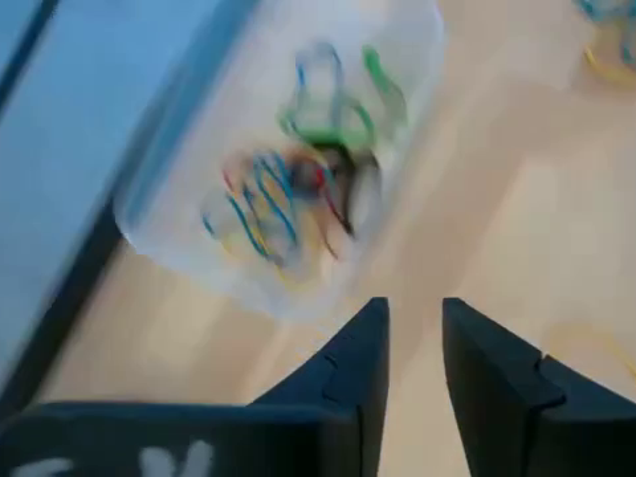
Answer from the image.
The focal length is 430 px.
am i right that point (496,386) is further from camera than point (225,160)
nope

I'm wondering how far point (598,199) is from point (284,49). (Unit: cm)
25.2 cm

Check whether the distance from the camera to point (623,265) exceeds 20 cm.
yep

Please compare point (241,27) and point (598,199) and say which is nearer to the camera.
point (598,199)

